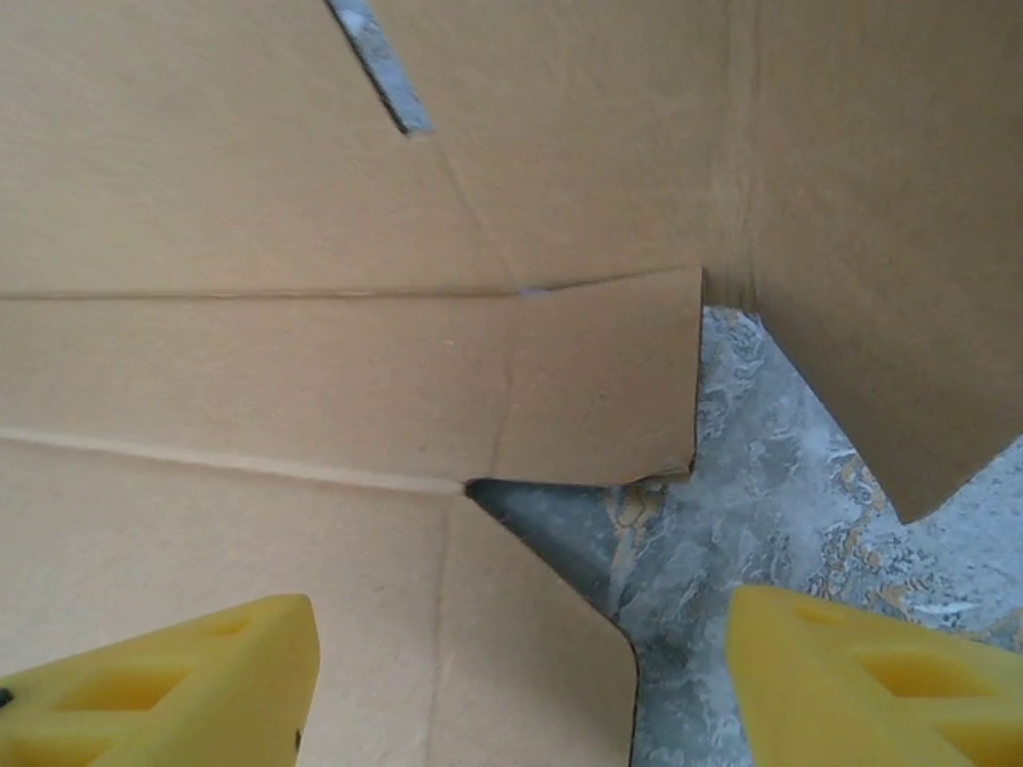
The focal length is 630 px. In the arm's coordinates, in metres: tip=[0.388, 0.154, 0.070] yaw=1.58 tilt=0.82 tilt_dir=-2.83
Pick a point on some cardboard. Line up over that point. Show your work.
Cardboard: at (322, 368)
Where the gripper would land: (589, 611)
Offset right in the image ~ -0.072 m
Offset up in the image ~ 0.066 m
Image right, in the arm's axes = (cos(yaw), sin(yaw)) = (cos(1.58), sin(1.58)) = (-0.009, 1.000)
Image up, in the arm's axes = (-sin(yaw), cos(yaw)) = (-1.000, -0.009)
Move = offset right * image right + offset up * image up = -0.072 * (-0.009, 1.000) + 0.066 * (-1.000, -0.009) = (-0.065, -0.073) m
Goal = tip + move = (0.388, 0.154) + (-0.065, -0.073) = (0.323, 0.081) m
Length of the move = sqrt((-0.065)**2 + (-0.073)**2) = 0.098 m
Lined up to begin with (within 0.02 m)? 0.098 >= 0.02, so no
